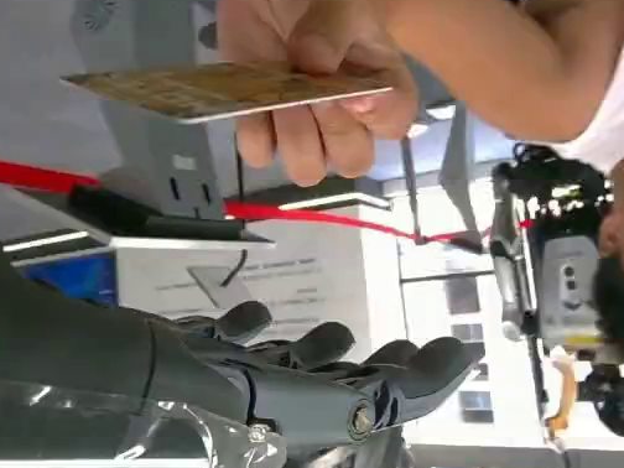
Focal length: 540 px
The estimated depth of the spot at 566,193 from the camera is 1633 millimetres.
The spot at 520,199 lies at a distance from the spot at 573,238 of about 237 millimetres.
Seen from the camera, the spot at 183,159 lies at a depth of 1092 millimetres.
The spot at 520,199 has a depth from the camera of 1748 millimetres.
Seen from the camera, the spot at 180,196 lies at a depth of 1057 millimetres.
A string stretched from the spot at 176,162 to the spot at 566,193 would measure 1194 millimetres.
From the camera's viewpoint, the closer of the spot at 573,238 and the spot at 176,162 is the spot at 176,162.
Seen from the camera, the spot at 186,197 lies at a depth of 1069 millimetres.
